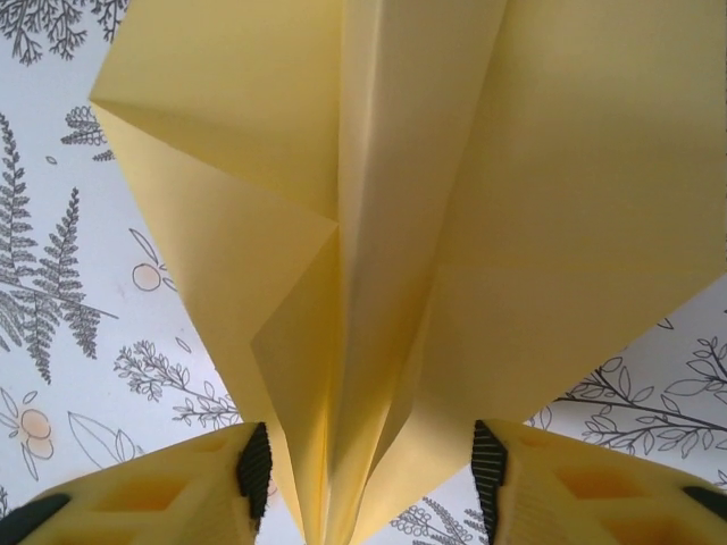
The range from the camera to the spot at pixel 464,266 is 8.5 cm.
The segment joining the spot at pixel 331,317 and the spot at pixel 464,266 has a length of 2.8 cm.
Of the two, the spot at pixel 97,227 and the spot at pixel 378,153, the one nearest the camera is the spot at pixel 378,153.
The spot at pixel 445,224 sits 8.4 cm from the camera.
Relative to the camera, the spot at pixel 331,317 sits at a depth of 9.0 cm.
